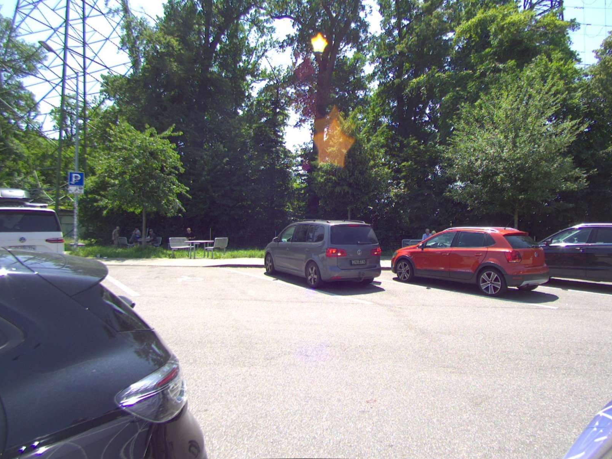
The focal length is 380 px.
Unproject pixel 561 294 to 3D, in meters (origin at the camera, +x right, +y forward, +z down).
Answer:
(5.57, 8.30, 1.37)

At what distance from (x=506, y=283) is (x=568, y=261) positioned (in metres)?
2.74

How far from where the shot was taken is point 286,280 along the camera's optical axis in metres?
10.3

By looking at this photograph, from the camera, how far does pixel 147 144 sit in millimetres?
18521

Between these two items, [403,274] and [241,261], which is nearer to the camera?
[403,274]

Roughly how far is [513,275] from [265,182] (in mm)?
24798

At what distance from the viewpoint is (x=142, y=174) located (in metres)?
17.9

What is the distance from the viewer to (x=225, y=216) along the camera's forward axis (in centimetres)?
2687

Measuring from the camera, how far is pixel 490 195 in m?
17.6

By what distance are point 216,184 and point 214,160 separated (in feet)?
6.39

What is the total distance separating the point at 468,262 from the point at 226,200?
66.9 ft

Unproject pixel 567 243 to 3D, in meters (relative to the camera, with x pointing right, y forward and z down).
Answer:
(6.64, 9.66, 0.33)

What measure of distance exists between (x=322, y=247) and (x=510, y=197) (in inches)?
485

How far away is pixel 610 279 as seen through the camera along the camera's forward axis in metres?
8.97

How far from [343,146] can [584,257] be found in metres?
11.6

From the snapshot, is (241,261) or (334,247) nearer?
(334,247)

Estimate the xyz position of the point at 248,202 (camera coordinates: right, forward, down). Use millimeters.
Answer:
(-4967, 32524, -2209)

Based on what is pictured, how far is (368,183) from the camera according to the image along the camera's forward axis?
1816cm

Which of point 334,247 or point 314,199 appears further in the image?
point 314,199

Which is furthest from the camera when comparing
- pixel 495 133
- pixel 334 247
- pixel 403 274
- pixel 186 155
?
pixel 186 155

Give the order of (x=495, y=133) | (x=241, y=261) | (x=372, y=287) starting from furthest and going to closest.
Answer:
(x=495, y=133) → (x=241, y=261) → (x=372, y=287)

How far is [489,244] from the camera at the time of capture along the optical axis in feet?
28.0

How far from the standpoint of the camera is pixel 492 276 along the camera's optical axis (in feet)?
27.4
